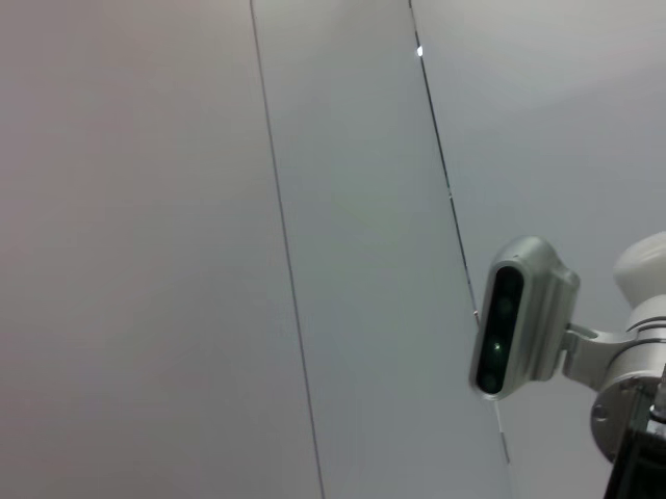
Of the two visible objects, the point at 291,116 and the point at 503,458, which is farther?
the point at 503,458

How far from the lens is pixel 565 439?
864 millimetres

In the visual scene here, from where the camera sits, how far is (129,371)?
1.585 ft

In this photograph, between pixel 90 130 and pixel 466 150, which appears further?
pixel 466 150

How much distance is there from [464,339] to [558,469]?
0.210 metres

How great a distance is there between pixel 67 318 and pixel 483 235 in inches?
24.79

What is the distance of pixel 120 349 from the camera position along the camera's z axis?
0.482 metres

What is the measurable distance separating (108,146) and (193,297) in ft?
0.472

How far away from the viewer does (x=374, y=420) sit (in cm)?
70.1

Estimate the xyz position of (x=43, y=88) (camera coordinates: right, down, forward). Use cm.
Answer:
(-21.8, -12.6, 49.3)

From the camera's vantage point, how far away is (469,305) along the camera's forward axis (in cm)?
93.4

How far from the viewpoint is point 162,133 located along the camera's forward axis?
1.878 ft

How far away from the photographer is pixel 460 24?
3.100ft

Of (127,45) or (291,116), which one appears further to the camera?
(291,116)

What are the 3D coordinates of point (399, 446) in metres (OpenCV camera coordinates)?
(0.083, 0.222, 0.725)

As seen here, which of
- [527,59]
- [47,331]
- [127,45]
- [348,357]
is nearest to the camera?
[47,331]

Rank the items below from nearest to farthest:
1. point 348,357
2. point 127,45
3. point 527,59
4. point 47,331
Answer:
point 47,331, point 127,45, point 348,357, point 527,59

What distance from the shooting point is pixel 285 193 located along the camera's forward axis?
0.687 meters

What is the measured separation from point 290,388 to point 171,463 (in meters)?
0.151

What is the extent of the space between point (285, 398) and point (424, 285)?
0.315m

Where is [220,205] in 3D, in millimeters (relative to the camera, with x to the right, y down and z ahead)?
(-101, -45, 603)

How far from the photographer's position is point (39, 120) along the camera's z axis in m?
0.484

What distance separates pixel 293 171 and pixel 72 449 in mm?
379
